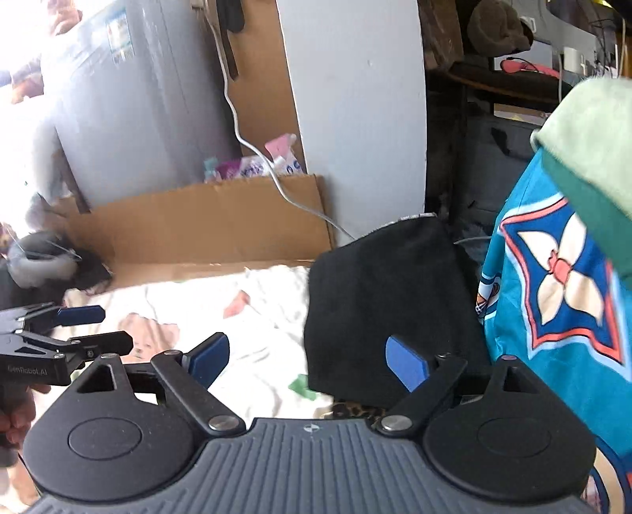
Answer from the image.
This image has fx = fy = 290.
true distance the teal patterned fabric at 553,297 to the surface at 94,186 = 1080 mm
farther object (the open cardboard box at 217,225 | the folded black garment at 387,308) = The open cardboard box
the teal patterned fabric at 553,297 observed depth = 215 mm
